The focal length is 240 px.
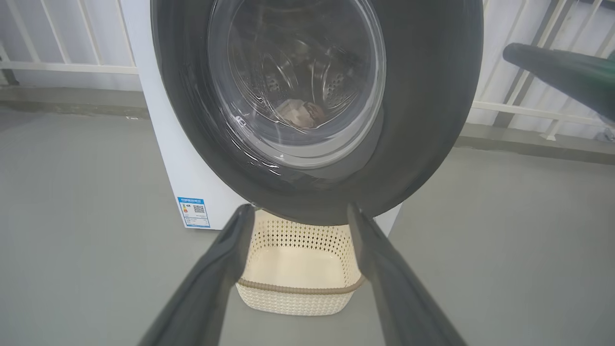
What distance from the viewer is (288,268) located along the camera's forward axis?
58.2cm

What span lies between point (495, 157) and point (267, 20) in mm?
1345

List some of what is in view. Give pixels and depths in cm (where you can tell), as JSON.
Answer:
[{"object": "white railing", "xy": [528, 111], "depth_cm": 128.8}, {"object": "clothes", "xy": [300, 113]}, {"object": "basket", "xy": [298, 297], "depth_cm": 40.5}]

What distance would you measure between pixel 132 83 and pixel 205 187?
989mm

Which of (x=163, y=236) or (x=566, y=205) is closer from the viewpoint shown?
(x=163, y=236)

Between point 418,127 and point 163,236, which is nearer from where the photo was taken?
point 418,127

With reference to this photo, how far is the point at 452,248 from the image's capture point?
66.4 centimetres

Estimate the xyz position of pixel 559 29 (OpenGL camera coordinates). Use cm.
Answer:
(131.9, 73.3, -111.8)

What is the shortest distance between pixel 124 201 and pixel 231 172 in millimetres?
516

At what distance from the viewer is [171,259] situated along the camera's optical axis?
0.572m

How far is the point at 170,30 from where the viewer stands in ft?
1.100

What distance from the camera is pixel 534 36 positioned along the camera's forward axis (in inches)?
44.83

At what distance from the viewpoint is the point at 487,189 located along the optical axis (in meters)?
0.944

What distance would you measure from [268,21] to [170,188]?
0.636 m

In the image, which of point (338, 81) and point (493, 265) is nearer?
point (338, 81)

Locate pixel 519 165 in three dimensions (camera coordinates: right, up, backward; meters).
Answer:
(1.080, 0.020, -1.153)

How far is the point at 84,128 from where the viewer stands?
1001 mm

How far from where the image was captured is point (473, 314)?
50.9 cm
